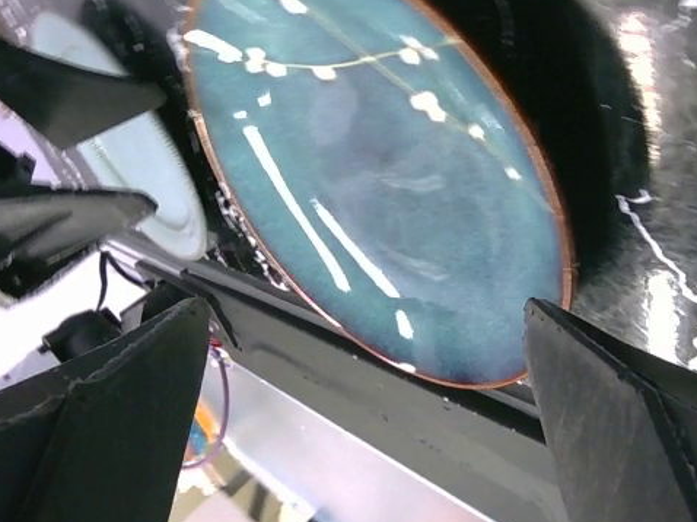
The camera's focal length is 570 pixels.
The spot at 95,280 lies at roughly 0.916 m from the camera.
The spot at 148,286 lies at roughly 0.708 m from the camera.
The spot at 442,53 lies at roughly 0.171 m from the camera.
The spot at 653,129 lies at roughly 0.164 m from the camera.
The spot at 502,371 lies at roughly 0.244 m from the camera.
The spot at 13,324 lies at roughly 0.849 m from the camera.
